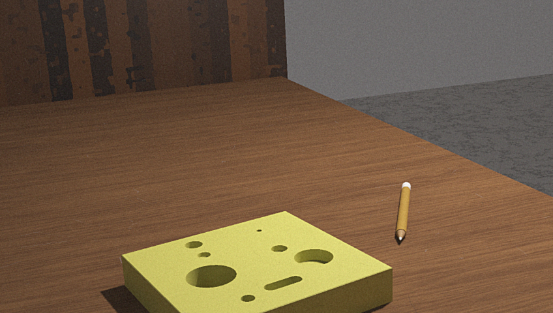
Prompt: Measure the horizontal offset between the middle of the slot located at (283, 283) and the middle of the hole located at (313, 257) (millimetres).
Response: 43 millimetres

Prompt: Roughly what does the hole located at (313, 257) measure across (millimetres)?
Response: 28 millimetres

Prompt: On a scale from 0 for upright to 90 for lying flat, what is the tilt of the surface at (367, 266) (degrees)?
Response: 90 degrees

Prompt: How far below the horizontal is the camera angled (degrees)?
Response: 16 degrees

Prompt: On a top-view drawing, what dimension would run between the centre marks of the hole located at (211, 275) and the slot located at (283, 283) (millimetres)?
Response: 50 millimetres

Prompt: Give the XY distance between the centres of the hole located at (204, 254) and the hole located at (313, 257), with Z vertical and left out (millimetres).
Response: 79 millimetres

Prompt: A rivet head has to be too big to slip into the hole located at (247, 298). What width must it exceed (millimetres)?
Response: 9 millimetres

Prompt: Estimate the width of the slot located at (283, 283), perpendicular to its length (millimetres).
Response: 10 millimetres

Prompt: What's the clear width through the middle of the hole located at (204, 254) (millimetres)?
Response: 10 millimetres

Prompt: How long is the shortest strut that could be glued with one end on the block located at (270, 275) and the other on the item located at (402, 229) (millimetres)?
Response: 65 millimetres

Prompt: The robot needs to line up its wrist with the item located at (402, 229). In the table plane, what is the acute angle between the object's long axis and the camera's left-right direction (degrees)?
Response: 78 degrees

